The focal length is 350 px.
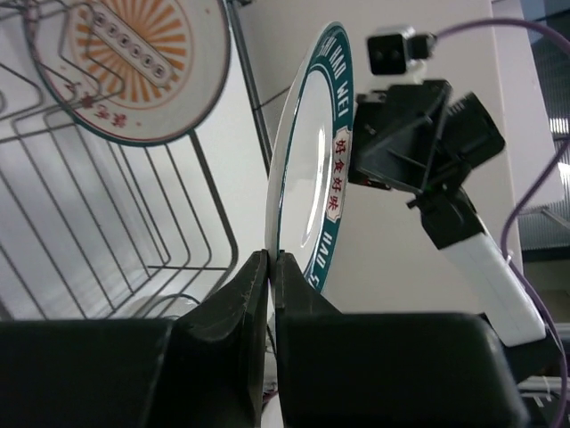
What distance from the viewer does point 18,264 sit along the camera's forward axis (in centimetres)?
30.7

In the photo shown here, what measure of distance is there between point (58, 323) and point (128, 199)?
43.6 cm

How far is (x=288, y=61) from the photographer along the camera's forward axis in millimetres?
966

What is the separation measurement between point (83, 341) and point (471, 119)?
399mm

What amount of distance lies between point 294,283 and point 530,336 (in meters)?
0.484

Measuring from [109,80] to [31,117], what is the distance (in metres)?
0.081

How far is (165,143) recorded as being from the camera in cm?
35.7

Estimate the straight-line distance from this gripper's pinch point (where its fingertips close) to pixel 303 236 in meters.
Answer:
0.086

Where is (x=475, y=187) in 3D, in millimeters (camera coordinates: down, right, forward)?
(-64, 447, 830)

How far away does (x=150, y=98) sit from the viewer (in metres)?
0.348

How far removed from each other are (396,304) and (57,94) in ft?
3.181

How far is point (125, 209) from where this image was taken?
0.426m

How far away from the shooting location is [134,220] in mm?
435

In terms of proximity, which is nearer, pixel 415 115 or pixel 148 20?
pixel 415 115

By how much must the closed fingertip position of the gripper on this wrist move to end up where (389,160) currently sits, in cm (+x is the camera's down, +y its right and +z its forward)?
(-6.2, 8.9, 13.5)

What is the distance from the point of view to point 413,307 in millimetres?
1027

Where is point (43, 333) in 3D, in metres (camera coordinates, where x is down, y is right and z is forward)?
(0.011, -0.023, 0.033)

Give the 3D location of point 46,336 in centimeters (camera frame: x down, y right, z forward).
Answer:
(1.2, -2.3, 3.3)

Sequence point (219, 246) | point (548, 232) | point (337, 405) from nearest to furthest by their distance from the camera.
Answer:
point (337, 405) < point (219, 246) < point (548, 232)

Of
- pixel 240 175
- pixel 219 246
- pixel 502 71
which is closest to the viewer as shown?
pixel 219 246

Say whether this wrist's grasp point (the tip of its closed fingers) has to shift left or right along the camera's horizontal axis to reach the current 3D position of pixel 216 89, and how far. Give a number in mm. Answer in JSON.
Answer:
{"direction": "left", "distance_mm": 62}

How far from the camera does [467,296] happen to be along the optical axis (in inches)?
38.40

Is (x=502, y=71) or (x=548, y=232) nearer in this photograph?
(x=502, y=71)

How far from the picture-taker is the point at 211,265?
573 millimetres

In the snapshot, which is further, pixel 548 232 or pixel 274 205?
pixel 548 232

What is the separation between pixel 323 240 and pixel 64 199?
0.273m

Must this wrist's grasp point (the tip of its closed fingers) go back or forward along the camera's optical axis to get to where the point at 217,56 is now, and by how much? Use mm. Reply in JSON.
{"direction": "forward", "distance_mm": 177}
